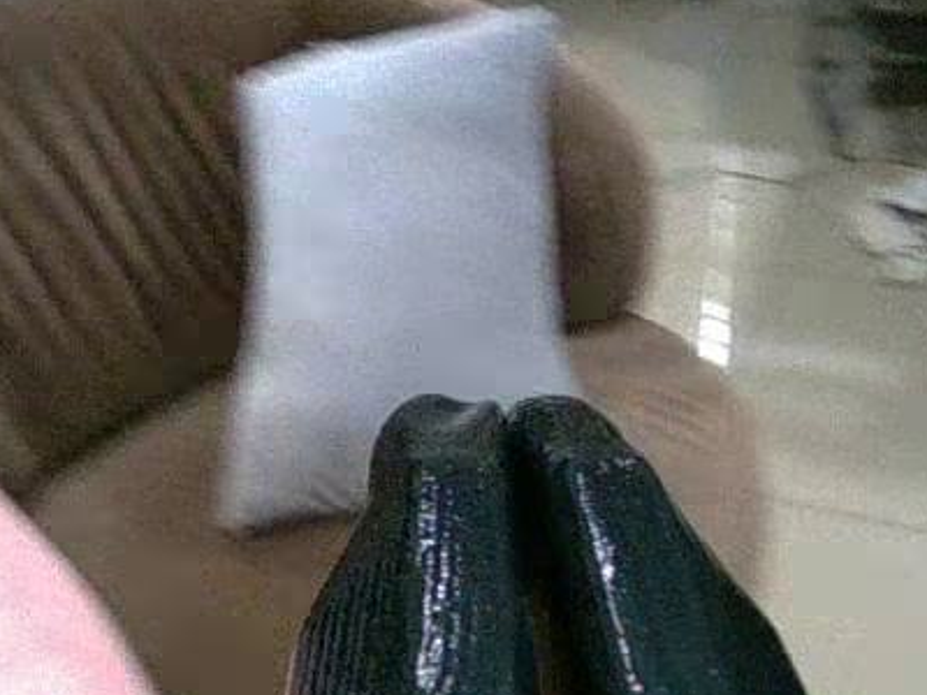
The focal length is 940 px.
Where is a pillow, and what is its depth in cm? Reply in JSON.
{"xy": [399, 149], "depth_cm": 71.6}
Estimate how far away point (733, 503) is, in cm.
70.8
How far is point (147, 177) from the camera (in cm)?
83.0
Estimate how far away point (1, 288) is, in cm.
76.1
